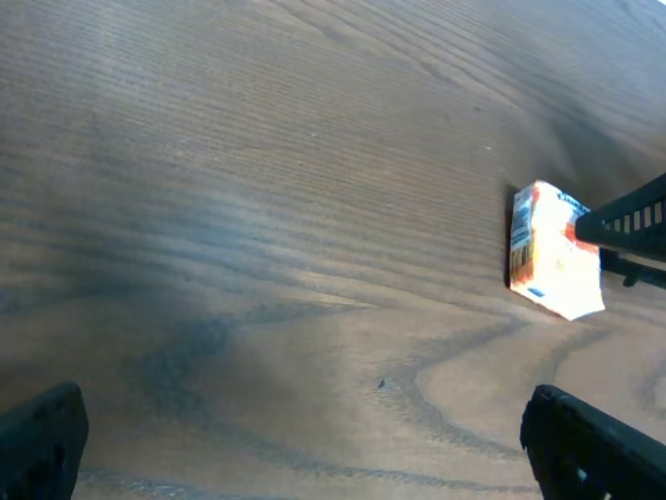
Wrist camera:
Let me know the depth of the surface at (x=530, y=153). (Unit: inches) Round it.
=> ~14 in
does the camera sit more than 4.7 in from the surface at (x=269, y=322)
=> Yes
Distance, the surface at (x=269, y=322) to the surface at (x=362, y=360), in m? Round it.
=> ~0.05 m
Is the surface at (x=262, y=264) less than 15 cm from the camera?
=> No
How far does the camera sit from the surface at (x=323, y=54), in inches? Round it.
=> ~11 in
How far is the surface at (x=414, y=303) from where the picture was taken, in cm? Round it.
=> ~24 cm
